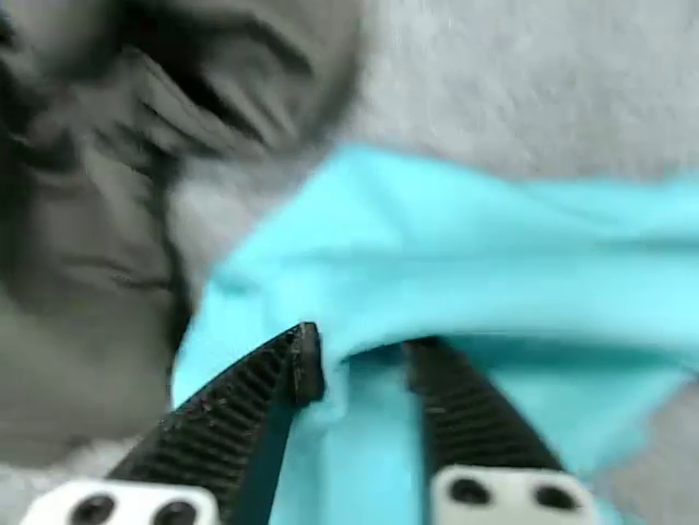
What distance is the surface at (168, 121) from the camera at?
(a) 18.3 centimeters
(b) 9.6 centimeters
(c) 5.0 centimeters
(a)
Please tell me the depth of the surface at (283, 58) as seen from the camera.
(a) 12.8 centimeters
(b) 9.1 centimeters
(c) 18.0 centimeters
(c)
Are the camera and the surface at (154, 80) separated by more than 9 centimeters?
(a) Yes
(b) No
(a)
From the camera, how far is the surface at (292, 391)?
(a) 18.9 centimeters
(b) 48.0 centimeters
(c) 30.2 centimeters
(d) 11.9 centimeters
(d)
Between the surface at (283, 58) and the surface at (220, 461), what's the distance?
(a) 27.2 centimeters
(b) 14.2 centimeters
(b)
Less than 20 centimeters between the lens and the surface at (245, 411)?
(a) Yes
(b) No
(a)
